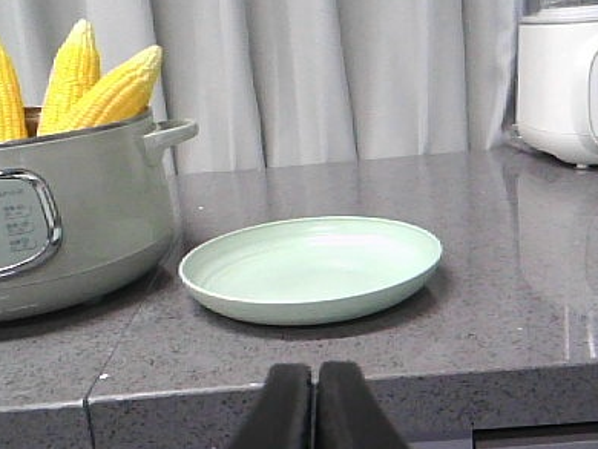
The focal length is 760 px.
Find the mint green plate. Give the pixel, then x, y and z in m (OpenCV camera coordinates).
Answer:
(313, 265), at (0.012, 0.034, 0.610)

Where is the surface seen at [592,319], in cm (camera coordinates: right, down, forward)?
(18.8, 6.1, 48.5)

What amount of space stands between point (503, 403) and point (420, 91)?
655mm

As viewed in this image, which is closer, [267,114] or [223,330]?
[223,330]

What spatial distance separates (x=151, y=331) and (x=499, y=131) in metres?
0.663

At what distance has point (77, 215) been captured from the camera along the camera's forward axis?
53.8cm

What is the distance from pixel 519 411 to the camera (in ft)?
1.452

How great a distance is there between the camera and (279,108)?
1050 millimetres

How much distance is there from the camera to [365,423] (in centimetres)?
9.5

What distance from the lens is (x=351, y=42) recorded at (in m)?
1.018

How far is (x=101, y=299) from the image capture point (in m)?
0.597

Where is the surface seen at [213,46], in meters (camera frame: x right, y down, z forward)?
(-0.113, -0.237, 1.018)

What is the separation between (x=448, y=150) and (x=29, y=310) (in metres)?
0.666

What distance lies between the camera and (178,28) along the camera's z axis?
1.017 metres

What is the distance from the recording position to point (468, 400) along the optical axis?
1.445ft

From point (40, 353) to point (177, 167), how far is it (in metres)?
0.573

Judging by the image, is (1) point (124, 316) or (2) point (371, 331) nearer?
(2) point (371, 331)

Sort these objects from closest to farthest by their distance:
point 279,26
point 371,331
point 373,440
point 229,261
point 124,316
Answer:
point 373,440
point 371,331
point 124,316
point 229,261
point 279,26
